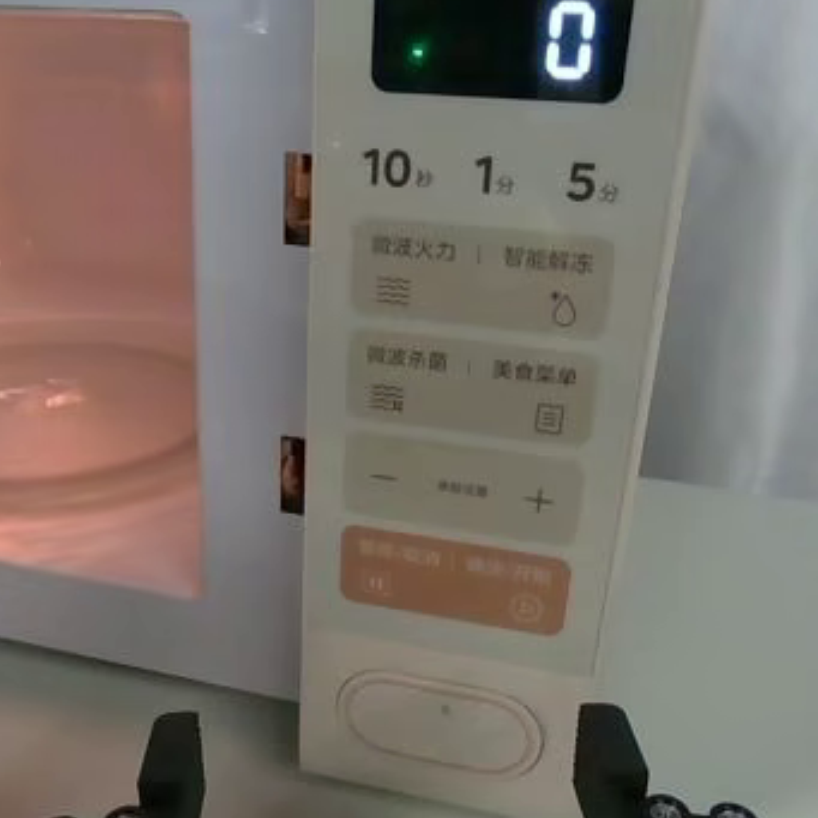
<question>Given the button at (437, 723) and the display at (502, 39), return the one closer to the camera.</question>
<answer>the display</answer>
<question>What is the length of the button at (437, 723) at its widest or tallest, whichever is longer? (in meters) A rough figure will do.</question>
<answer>0.06 m</answer>
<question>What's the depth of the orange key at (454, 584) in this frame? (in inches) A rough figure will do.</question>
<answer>10 in</answer>
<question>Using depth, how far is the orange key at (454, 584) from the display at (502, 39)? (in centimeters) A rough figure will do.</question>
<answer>13 cm</answer>
